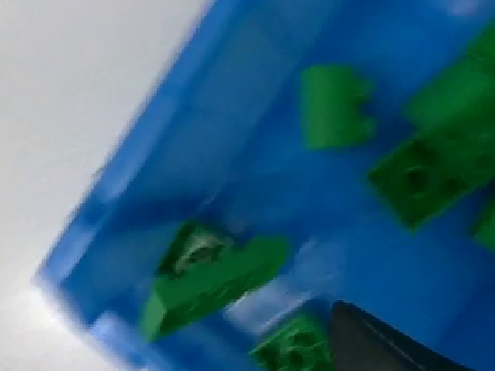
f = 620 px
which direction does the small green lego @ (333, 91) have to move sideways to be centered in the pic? left
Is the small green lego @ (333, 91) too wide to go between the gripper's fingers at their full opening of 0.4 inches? yep
